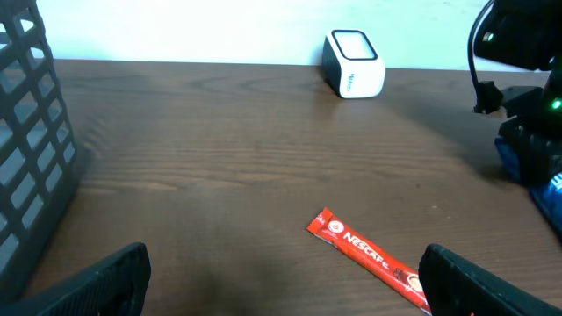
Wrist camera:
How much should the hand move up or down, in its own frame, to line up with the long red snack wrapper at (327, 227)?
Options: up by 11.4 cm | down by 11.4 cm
down by 11.4 cm
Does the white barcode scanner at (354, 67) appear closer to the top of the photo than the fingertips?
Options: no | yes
yes
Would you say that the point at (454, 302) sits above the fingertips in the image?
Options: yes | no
no
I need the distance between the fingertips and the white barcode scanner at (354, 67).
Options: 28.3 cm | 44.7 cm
44.7 cm
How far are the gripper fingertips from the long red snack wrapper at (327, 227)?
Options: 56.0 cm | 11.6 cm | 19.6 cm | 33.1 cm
19.6 cm
